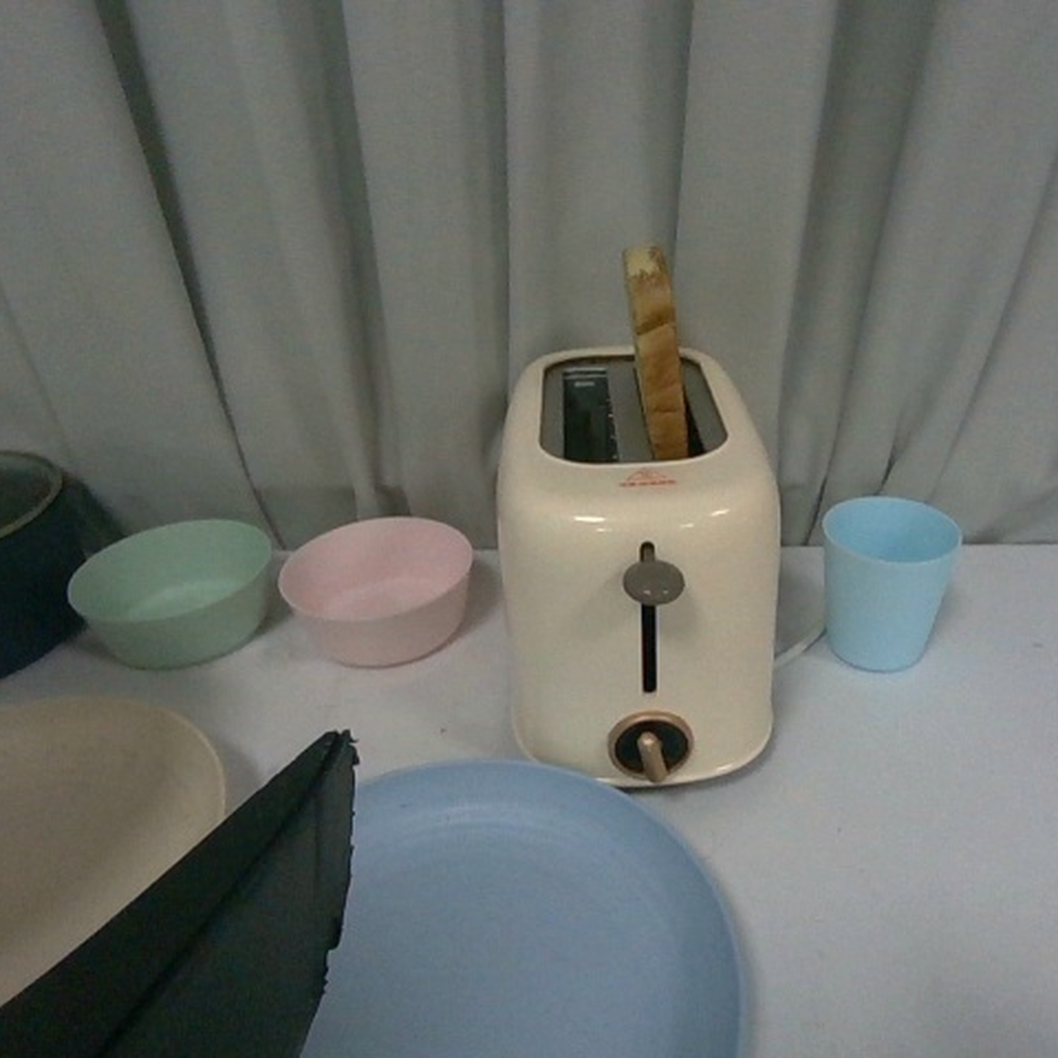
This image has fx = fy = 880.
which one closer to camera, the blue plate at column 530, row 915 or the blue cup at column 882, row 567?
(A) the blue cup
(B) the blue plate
(B) the blue plate
